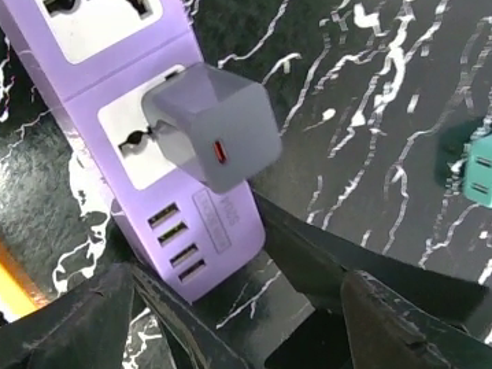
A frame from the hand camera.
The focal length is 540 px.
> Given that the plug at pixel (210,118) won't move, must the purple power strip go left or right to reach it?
Right.
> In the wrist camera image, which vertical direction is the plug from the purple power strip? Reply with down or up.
Down.
